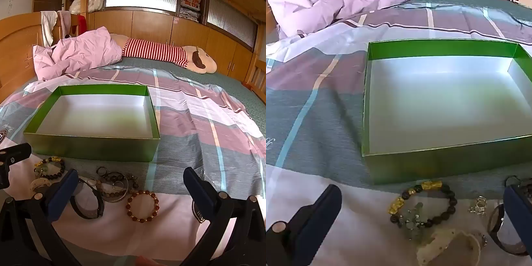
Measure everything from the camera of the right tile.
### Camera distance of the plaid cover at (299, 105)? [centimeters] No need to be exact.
Estimated at 32 cm.

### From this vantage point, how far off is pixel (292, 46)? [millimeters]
Estimated at 404 mm.

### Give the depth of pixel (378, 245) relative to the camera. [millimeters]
Roughly 193 mm.

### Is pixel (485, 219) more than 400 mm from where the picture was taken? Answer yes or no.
No

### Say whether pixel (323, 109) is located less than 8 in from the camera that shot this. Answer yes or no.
No

